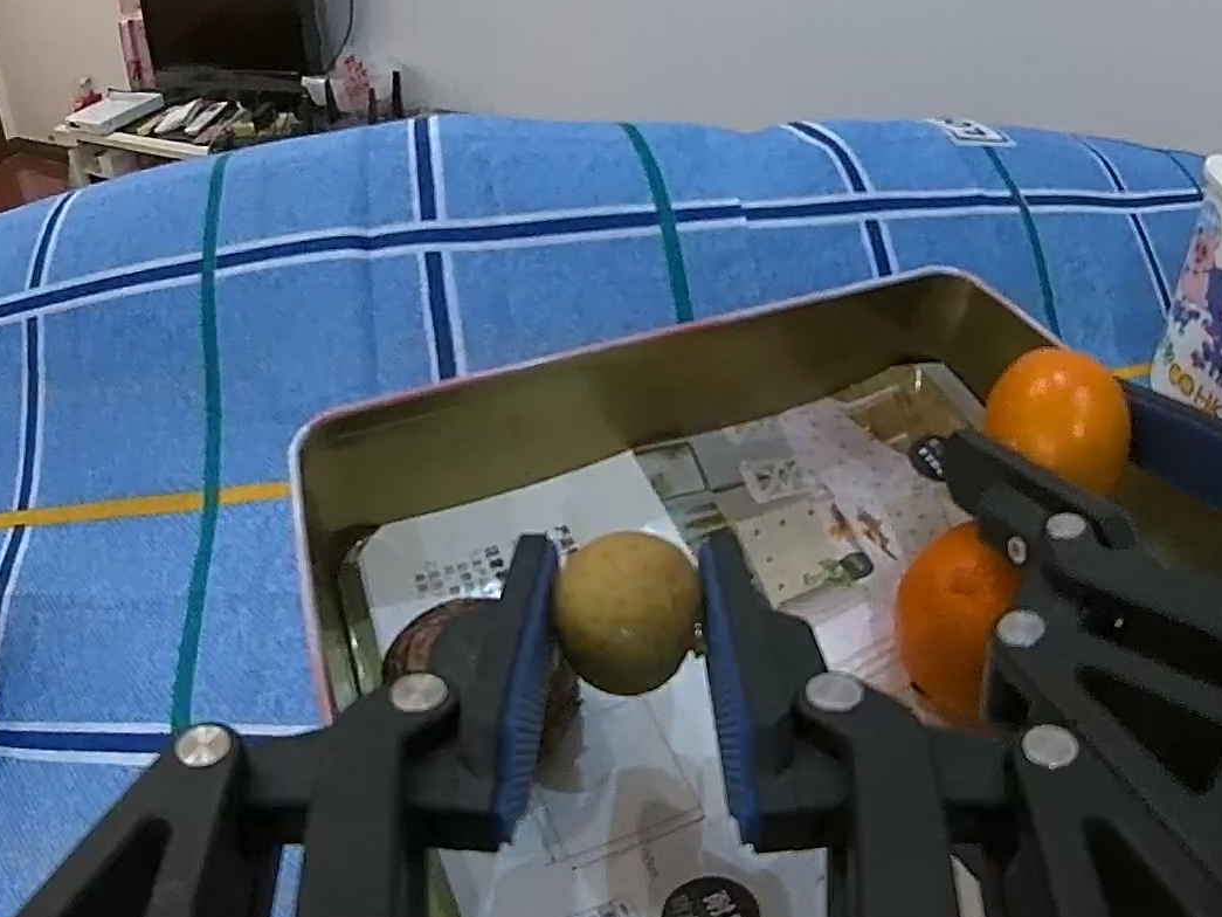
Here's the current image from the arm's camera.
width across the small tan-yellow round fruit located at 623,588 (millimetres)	22
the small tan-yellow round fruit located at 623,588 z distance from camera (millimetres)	102
